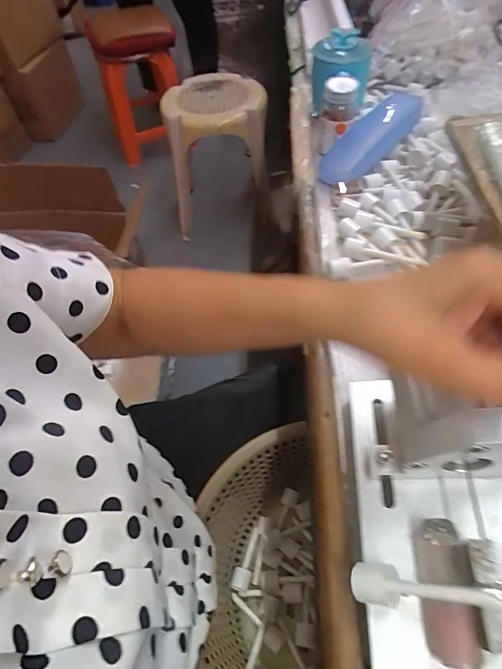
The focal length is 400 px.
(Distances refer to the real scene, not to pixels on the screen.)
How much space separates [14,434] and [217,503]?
0.32m

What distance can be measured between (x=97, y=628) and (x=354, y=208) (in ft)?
1.41

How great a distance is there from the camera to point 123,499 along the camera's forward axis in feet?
0.70

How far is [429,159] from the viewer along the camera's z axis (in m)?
0.48

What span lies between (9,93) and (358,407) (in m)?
2.37

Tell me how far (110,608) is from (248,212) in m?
1.56

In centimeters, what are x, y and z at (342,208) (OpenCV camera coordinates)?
(10.5, -14.4, 46.2)

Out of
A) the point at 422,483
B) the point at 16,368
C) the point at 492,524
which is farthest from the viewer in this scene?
the point at 422,483

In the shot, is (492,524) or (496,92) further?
(496,92)

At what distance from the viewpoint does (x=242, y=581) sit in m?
0.49

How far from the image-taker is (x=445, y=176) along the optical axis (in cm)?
46.0

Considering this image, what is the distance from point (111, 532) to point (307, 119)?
23.43 inches

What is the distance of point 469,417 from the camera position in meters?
0.23

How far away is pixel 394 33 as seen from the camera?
1.991 ft

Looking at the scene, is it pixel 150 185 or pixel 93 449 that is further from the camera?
pixel 150 185

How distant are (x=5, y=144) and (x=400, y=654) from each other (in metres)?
2.38

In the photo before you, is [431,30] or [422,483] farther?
[431,30]

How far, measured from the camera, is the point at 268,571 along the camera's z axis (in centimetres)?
49.5

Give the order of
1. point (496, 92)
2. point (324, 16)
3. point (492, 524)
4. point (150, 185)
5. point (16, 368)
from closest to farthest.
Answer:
point (16, 368) < point (492, 524) < point (496, 92) < point (324, 16) < point (150, 185)

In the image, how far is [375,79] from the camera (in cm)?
64.8

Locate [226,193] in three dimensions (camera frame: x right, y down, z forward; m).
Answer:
(-0.098, -0.555, 1.596)

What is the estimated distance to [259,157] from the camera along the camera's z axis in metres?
1.34

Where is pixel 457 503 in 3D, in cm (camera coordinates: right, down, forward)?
(13.4, 11.0, 26.3)
